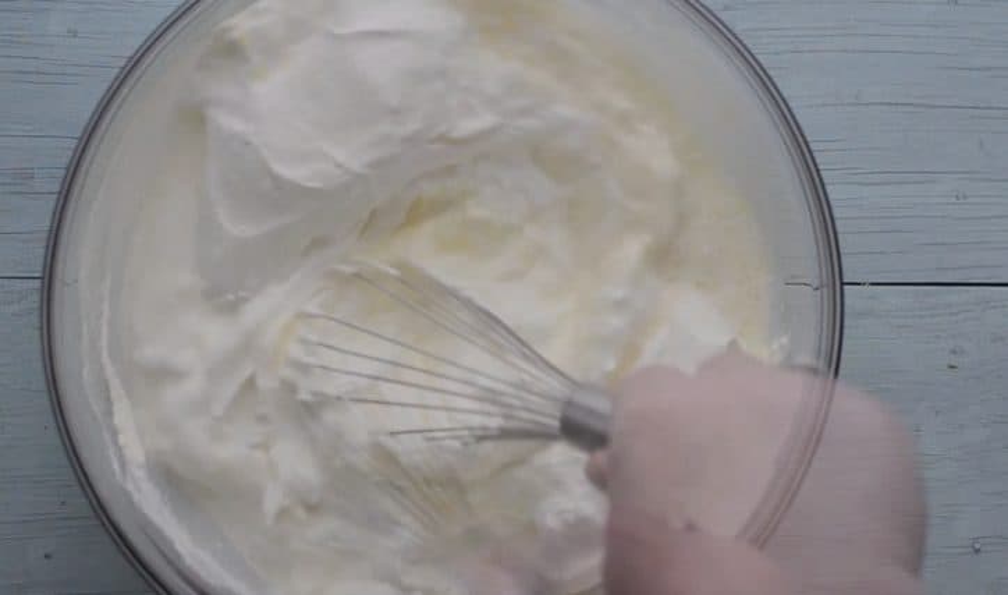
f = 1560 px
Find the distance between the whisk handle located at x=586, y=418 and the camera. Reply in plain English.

The range from the camera to the whisk handle located at x=586, y=418 is 438 millimetres.

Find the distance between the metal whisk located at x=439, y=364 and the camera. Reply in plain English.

The range from the camera to the metal whisk located at x=439, y=364 is 497 millimetres.

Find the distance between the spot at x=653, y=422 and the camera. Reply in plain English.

The range from the camera to the spot at x=653, y=422 is 444 millimetres.

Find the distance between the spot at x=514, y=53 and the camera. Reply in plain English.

The range from the camera to the spot at x=514, y=53 is 520 millimetres.

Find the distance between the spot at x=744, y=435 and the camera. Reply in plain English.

The range from the camera to the spot at x=744, y=435 is 461 millimetres.

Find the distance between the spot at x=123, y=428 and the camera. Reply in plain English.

The range from the camera to the spot at x=123, y=428 is 487 millimetres.

